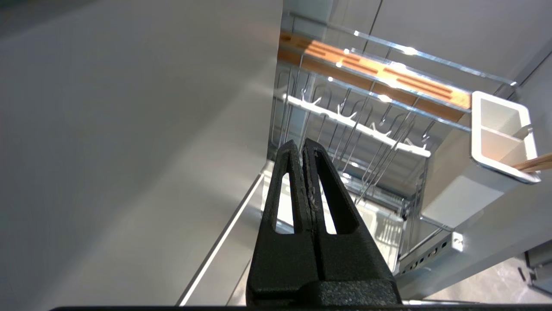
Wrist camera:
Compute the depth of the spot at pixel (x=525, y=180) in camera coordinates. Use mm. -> 337 mm or so.
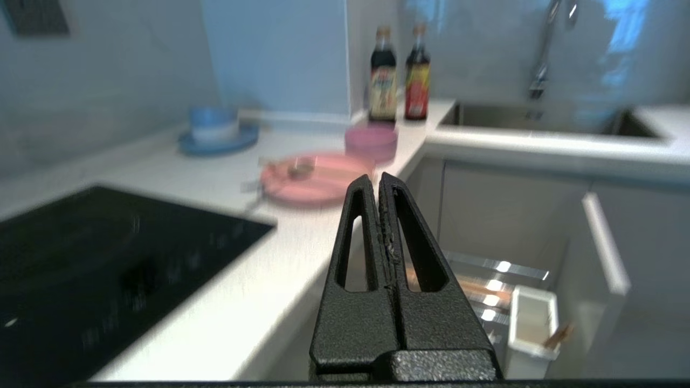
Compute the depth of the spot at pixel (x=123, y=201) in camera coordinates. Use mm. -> 570 mm or so.
